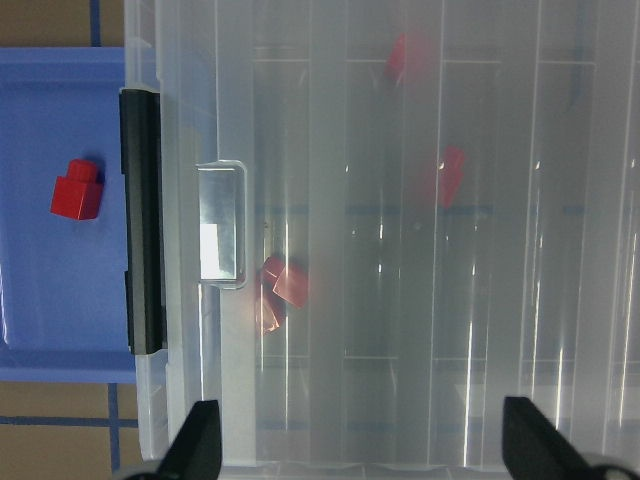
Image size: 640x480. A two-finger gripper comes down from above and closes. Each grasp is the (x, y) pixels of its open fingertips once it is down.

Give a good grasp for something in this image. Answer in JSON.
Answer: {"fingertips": [[48, 179], [116, 204]]}

